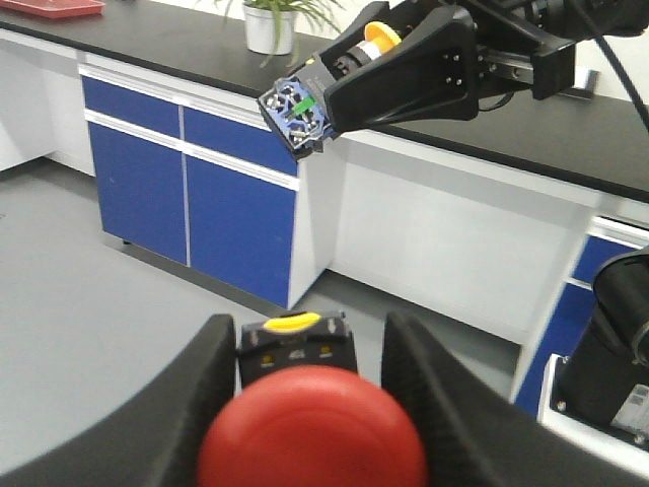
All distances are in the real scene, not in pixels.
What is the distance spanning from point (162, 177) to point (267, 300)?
20.88 inches

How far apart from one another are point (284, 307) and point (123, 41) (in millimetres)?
962

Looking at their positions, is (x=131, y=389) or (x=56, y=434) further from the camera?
(x=131, y=389)

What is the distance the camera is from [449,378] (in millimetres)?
88

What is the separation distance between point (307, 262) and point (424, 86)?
4.426 ft

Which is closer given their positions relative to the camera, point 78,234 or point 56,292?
point 56,292

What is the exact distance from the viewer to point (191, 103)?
54.63 inches

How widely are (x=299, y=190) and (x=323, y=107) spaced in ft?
3.618

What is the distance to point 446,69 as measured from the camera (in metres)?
0.256

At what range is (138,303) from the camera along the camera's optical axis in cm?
166.5

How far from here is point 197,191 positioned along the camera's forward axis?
153.3cm

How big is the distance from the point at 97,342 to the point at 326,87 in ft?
4.844

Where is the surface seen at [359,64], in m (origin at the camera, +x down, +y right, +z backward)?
(-0.080, 0.025, -0.255)

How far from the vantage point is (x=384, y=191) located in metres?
1.600

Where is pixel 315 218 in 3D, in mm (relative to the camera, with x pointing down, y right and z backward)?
(-9, 19, -1536)

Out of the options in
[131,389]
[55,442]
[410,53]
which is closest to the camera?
[410,53]

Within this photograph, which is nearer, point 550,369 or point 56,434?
point 550,369

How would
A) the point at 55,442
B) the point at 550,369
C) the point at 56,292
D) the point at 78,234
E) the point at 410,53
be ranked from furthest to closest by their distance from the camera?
the point at 78,234, the point at 56,292, the point at 55,442, the point at 550,369, the point at 410,53

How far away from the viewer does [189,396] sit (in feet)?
0.272

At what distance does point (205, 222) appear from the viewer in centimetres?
157.7

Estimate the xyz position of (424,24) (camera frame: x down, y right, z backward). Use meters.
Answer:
(-0.097, 0.057, -0.249)

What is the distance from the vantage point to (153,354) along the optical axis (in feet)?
4.883

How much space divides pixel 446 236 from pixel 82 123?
160.0 cm
